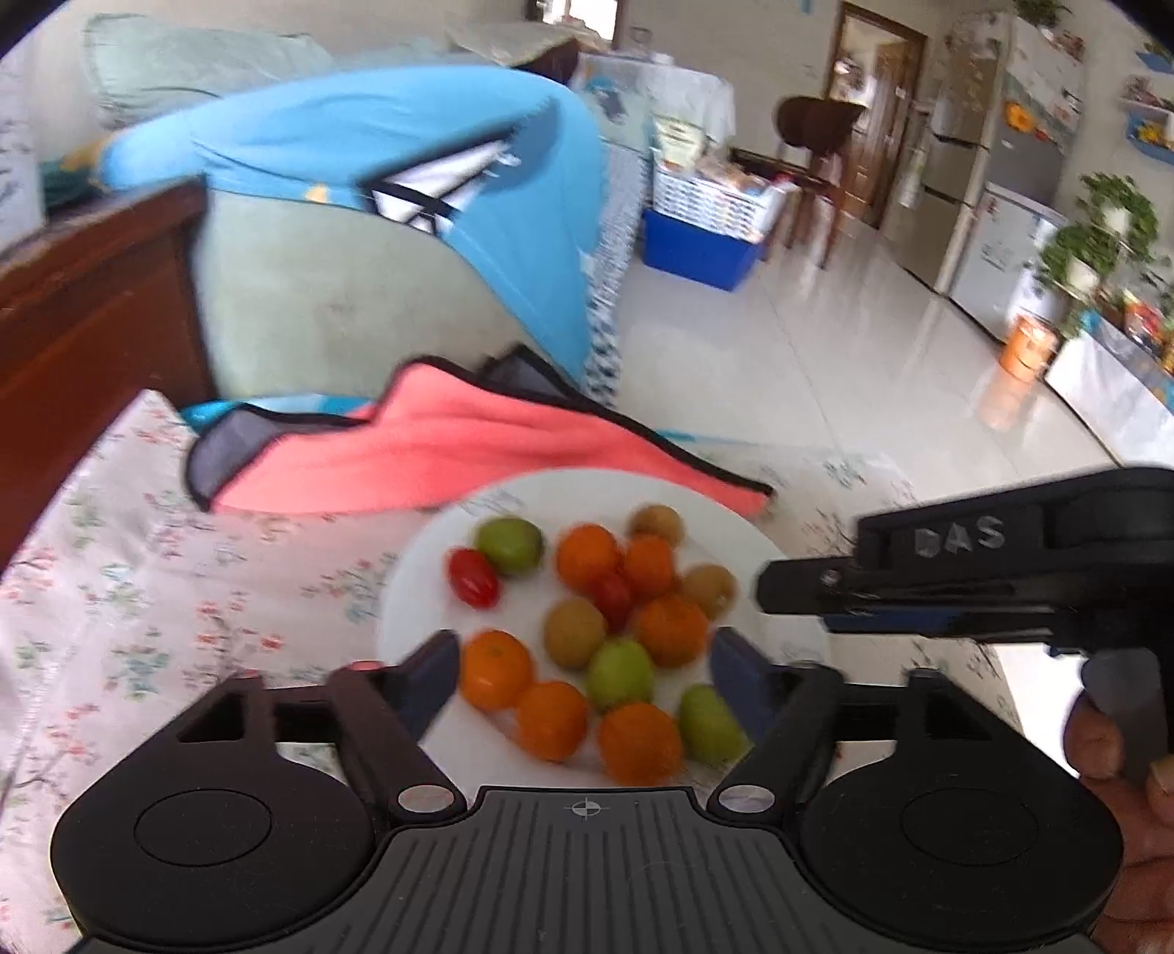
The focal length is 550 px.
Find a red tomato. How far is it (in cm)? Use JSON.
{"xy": [475, 584], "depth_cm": 23.7}
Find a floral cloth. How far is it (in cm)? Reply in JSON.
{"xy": [132, 597], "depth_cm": 21.7}
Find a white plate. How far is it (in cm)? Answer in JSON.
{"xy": [475, 750], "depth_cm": 18.7}
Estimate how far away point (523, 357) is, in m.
0.35
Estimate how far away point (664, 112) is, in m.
1.81
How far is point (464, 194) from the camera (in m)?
0.29
